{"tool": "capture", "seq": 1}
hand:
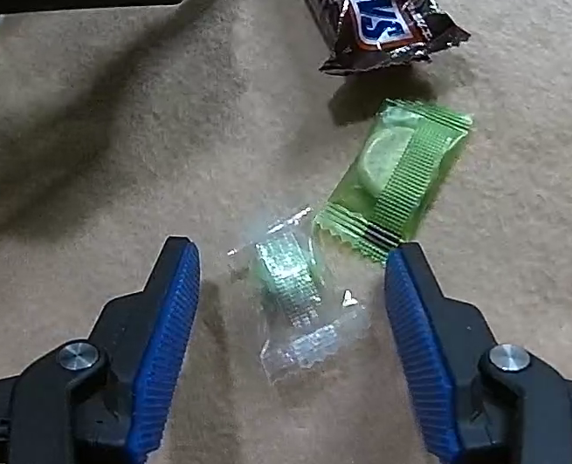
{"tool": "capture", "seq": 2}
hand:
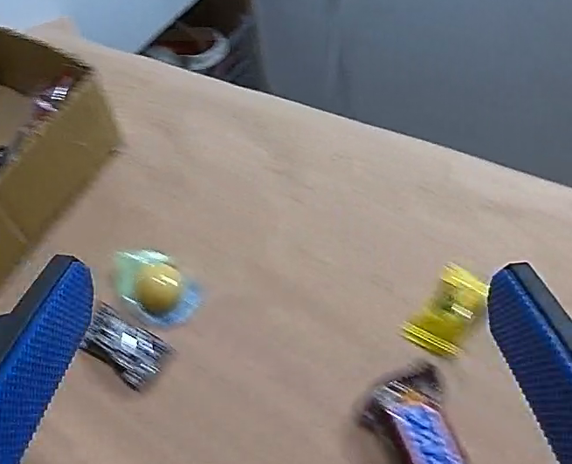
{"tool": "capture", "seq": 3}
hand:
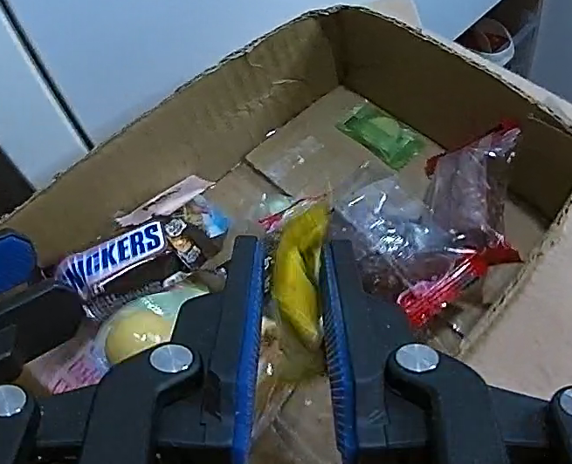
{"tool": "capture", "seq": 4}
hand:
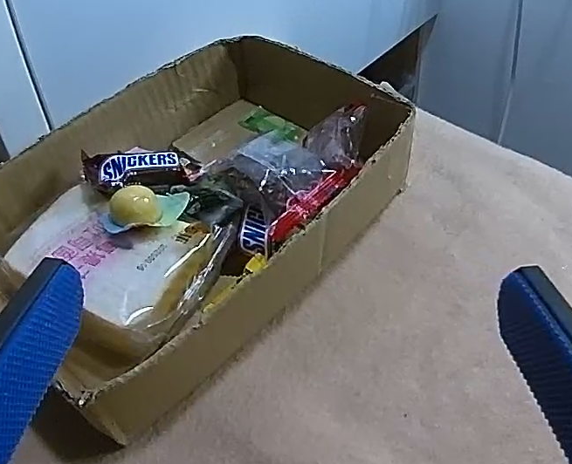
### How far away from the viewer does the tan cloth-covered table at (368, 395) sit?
26.3cm

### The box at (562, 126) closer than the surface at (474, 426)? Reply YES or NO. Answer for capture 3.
NO

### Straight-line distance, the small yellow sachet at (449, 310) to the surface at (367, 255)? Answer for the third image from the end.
5.5cm

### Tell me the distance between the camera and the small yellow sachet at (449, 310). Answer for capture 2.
25.3cm

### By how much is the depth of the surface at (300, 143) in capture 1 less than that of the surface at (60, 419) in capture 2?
10.1cm

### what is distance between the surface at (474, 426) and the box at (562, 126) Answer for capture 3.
17.3cm

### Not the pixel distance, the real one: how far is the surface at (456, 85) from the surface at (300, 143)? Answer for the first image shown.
4.7cm

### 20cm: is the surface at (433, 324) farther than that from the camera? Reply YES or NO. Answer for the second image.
YES

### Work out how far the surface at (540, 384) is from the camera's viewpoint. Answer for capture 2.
8.7cm

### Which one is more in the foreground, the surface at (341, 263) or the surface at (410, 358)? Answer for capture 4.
the surface at (410, 358)

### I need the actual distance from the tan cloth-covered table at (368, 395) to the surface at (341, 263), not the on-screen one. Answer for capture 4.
8.6cm

